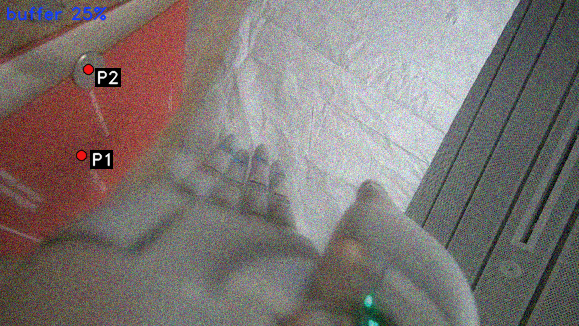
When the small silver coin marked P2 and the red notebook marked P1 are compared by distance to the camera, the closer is the small silver coin.
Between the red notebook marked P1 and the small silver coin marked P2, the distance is seven centimetres.
